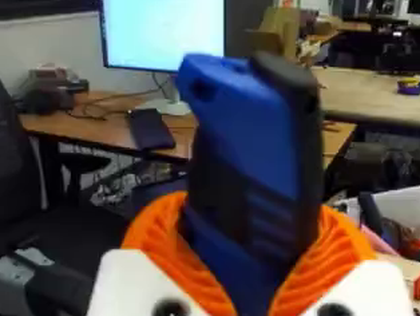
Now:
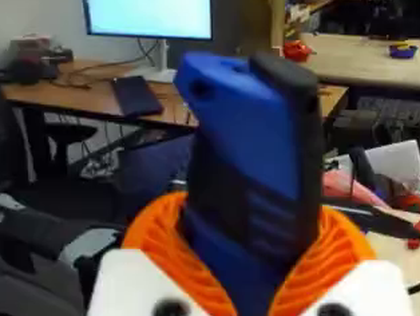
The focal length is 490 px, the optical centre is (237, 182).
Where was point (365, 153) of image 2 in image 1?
[373, 197]
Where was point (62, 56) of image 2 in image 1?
[78, 87]
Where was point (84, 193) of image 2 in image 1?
[96, 224]
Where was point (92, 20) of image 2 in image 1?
[109, 53]
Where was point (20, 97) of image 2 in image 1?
[38, 128]
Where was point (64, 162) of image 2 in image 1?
[77, 192]
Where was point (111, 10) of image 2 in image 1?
[128, 43]
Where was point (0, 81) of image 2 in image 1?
[19, 111]
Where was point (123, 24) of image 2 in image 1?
[140, 58]
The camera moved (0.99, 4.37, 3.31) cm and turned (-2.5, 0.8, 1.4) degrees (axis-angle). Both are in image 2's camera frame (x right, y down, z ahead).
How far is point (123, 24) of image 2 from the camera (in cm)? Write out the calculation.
Match in image 1: (140, 58)
Lens distortion: small
Without the rotation = (140, 58) rotated by (2.5, -0.8, -1.4) degrees = (128, 37)
Shift in y = 37 - 24 = 13 px
Pixels from centre = 37 - 182 = -145 px
Depth = (focal length × move down - pixels from centre × move ahead) / shift = (490 × 4.37 - (-145) × 3.31) / 13 = (2141.3 - (-479.95)) / 13 = 2621.25 / 13 = 201.6 cm
